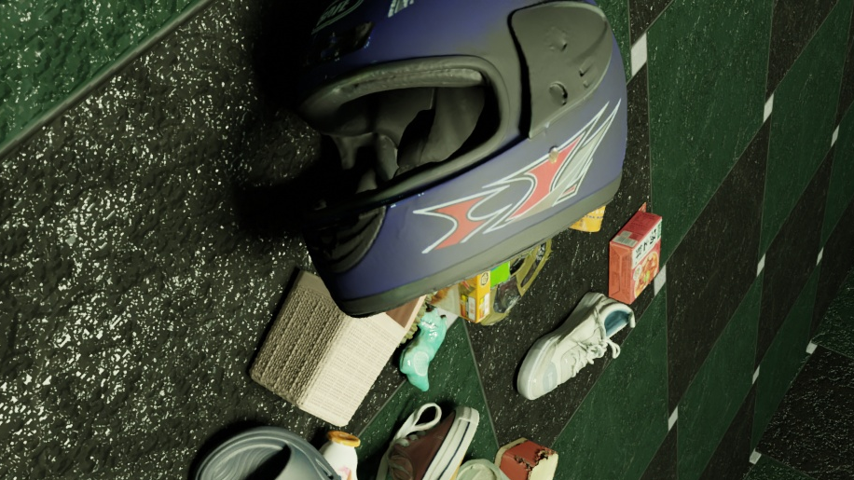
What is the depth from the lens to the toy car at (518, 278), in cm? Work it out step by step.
Opposite edges: (550, 239), (483, 325)
Physical size across the line of sight ≈ 13.8 cm
Size in the image = √((550 - 483)² + (325 - 239)²) = 109 px
Focal length ≈ 860 px
Distance from the camera = focal length · physical size / size in the image = 860 · 13.8 / 109 = 108.9 cm
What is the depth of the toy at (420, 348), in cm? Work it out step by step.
Opposite edges: (435, 306), (410, 383)
Physical size across the line of sight ≈ 9.2 cm
Size in the image = √((435 - 410)² + (383 - 306)²) = 81 px
Distance from the camera = focal length · physical size / size in the image = 860 · 9.2 / 81 = 97.7 cm
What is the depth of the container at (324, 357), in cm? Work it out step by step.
Opposite edges: (405, 304), (346, 425)
Physical size across the line of sight ≈ 12.5 cm
Size in the image = √((405 - 346)² + (425 - 304)²) = 135 px
Distance from the camera = focal length · physical size / size in the image = 860 · 12.5 / 135 = 79.6 cm
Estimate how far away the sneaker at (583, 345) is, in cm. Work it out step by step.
Opposite edges: (525, 398), (624, 303)
Physical size across the line of sight ≈ 20.5 cm
Size in the image = √((624 - 525)² + (398 - 303)²) = 137 px
Distance from the camera = focal length · physical size / size in the image = 860 · 20.5 / 137 = 128.7 cm
